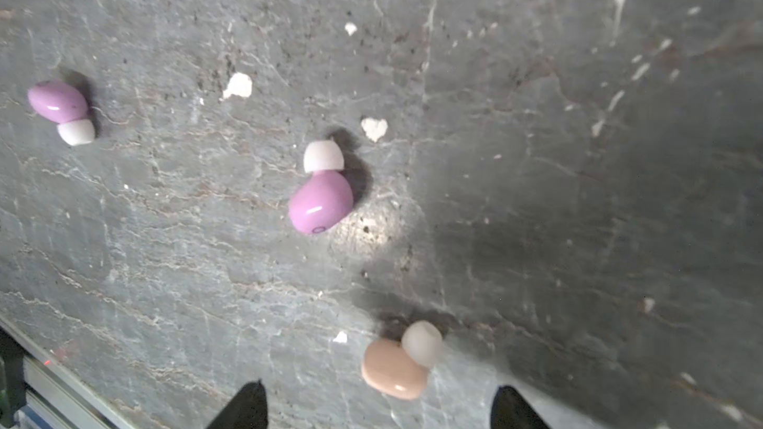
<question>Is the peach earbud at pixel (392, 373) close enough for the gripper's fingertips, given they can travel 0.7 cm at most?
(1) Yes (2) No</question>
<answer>2</answer>
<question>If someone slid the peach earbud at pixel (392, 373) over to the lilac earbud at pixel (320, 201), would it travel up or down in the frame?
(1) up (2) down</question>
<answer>1</answer>
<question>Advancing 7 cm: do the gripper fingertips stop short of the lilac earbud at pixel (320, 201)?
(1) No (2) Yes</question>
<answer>1</answer>
